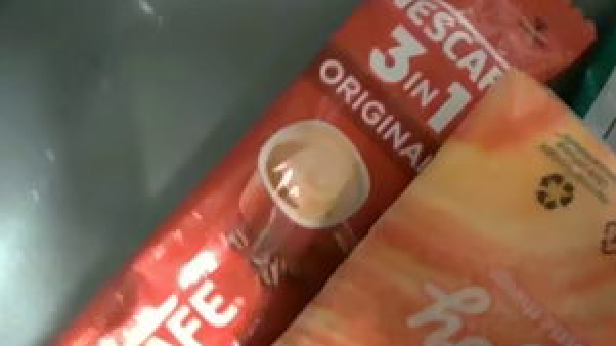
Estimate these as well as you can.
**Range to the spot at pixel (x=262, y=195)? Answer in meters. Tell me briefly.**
In camera coordinates, the spot at pixel (x=262, y=195) has a depth of 0.113 meters.

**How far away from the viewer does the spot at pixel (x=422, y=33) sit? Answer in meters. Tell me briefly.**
The spot at pixel (x=422, y=33) is at a depth of 0.108 meters.

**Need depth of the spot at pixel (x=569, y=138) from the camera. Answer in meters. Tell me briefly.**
From where the picture was taken, the spot at pixel (x=569, y=138) is about 0.090 meters away.

